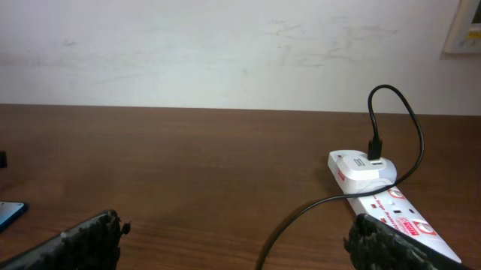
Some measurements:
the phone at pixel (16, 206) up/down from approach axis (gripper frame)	6.5 in down
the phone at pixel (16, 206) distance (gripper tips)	16.0 in
